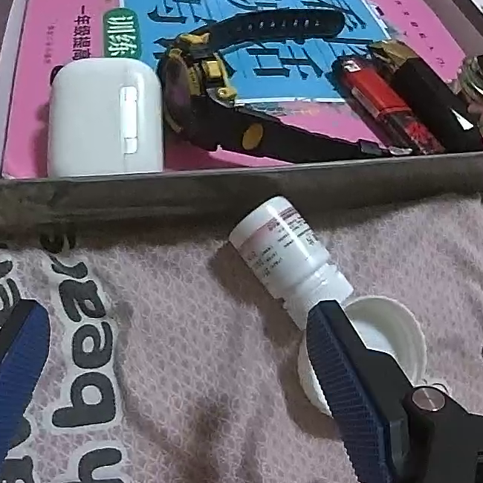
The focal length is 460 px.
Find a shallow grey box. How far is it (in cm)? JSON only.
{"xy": [1, 203], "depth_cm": 15.5}
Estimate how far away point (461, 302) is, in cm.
17.6
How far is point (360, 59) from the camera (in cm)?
22.8
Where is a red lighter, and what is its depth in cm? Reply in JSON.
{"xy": [357, 75], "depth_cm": 22.0}
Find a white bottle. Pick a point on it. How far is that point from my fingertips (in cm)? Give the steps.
Where the fingertips would meet: pixel (181, 306), depth ≈ 13.1 cm
White bottle: pixel (273, 240), depth ≈ 16.0 cm
Ahead = object depth - fingertip depth = 16.0 - 13.1 = 2.9 cm
Right of the fingertips ≈ 3.3 cm
Down from the fingertips ≈ -1.6 cm
Distance = √(ahead² + right² + down²) = √(2.9² + 3.3² + (-1.6)²) = 4.7 cm
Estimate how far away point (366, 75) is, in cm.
22.1
